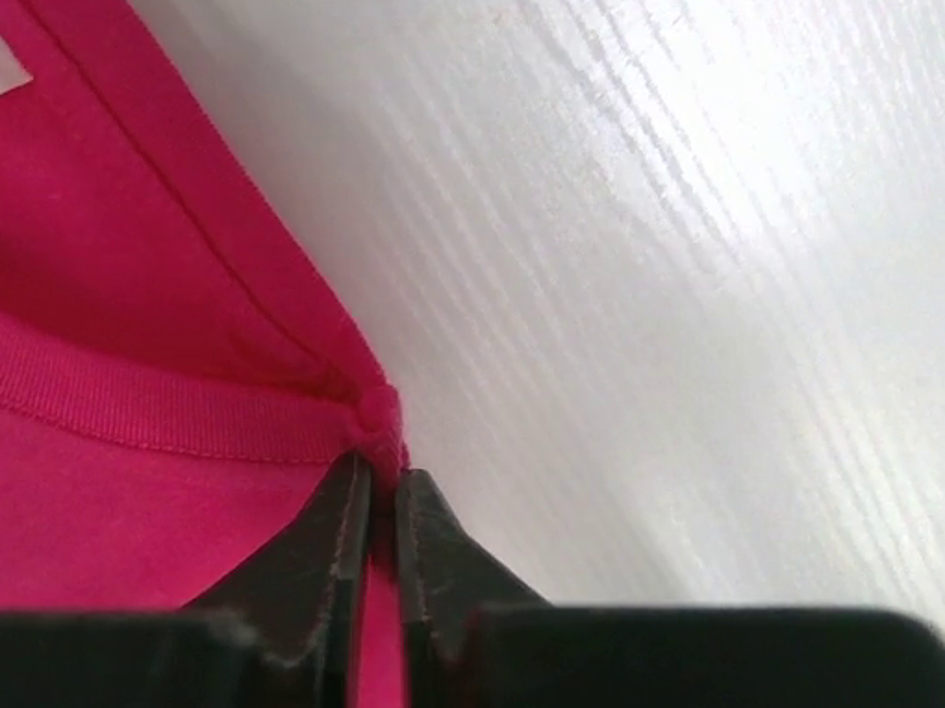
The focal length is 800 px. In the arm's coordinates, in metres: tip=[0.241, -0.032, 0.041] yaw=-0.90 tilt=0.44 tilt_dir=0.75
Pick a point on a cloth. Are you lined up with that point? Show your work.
Cloth: pixel (0, 382)
Where the gripper would land: (392, 408)
Gap right in the picture ~ -0.078 m
Gap up in the picture ~ 0.012 m
Picture right, in the arm's axes = (cos(yaw), sin(yaw)) = (cos(-0.90), sin(-0.90)) = (0.622, -0.783)
Picture up, in the arm's axes = (-sin(yaw), cos(yaw)) = (0.783, 0.622)
Move = gap right * picture right + gap up * picture up = -0.078 * (0.622, -0.783) + 0.012 * (0.783, 0.622) = (-0.039, 0.069) m
New position = tip + move = (0.241, -0.032) + (-0.039, 0.069) = (0.202, 0.037) m
Length of the move = sqrt((-0.039)**2 + 0.069**2) = 0.079 m
Lined up (within 0.02 m)? 0.079 >= 0.02, so no
